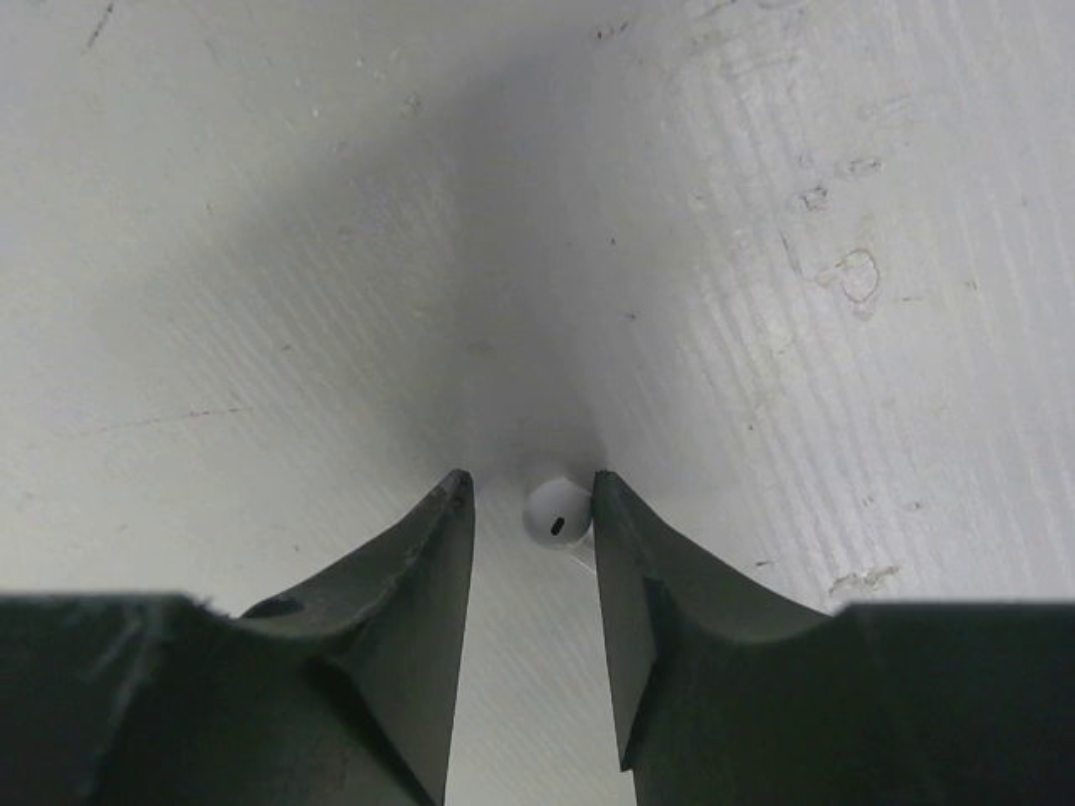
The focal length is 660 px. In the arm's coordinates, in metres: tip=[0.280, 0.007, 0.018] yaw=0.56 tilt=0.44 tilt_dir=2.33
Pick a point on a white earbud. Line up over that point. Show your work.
White earbud: at (558, 507)
Where the gripper would land: (535, 475)
Gap right in the picture ≈ 0.006 m
Gap up in the picture ≈ -0.008 m
Picture right, in the arm's axes = (cos(yaw), sin(yaw)) = (cos(0.56), sin(0.56)) = (0.847, 0.531)
Picture up, in the arm's axes = (-sin(yaw), cos(yaw)) = (-0.531, 0.847)
Move = gap right × picture right + gap up × picture up = 0.006 × (0.847, 0.531) + (-0.008) × (-0.531, 0.847) = (0.009, -0.004) m
Target = tip + move = (0.280, 0.007) + (0.009, -0.004) = (0.289, 0.003) m
Length of the move = √(0.009² + (-0.004)²) = 0.010 m
Lined up before the move (within 0.02 m)? 0.010 < 0.02, so yes
